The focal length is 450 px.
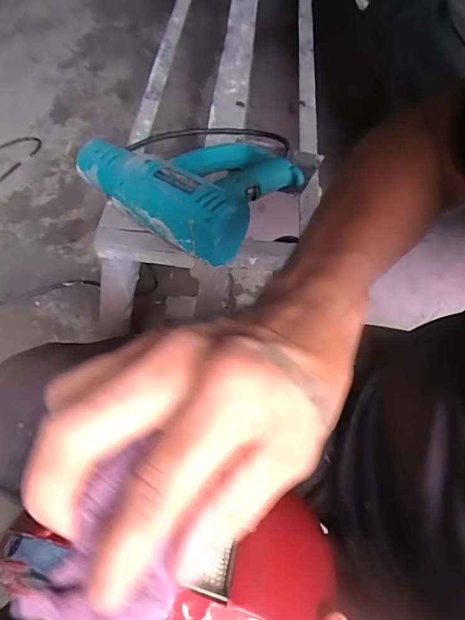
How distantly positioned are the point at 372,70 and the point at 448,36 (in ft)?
1.14

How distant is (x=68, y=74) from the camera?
1323mm

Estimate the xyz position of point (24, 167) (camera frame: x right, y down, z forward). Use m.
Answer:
(-0.526, -0.359, 1.135)

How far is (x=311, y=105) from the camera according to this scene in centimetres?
67.7

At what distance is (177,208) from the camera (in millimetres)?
463

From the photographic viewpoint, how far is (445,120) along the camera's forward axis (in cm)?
31.5

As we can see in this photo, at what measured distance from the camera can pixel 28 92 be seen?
1292mm

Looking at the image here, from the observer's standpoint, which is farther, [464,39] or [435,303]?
[435,303]

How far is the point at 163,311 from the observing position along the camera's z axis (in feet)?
2.98

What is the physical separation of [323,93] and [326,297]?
90.4 centimetres

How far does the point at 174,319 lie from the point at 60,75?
2.928ft

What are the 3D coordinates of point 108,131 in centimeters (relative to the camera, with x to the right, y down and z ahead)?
(-33.5, -48.1, 121.0)

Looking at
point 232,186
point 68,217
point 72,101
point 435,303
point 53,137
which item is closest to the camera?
point 232,186

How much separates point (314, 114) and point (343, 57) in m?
0.34

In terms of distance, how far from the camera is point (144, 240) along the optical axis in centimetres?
52.1

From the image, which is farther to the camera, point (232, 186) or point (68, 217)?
point (68, 217)

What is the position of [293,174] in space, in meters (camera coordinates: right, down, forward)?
(0.077, -0.169, 0.560)

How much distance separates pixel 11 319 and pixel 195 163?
0.54 m

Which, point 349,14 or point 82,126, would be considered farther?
point 82,126

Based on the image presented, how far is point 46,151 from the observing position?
3.770ft

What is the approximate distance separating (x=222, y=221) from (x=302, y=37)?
0.53 meters

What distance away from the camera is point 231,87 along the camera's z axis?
70.9cm

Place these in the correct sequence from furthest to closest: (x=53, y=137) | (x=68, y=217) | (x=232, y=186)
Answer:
1. (x=53, y=137)
2. (x=68, y=217)
3. (x=232, y=186)
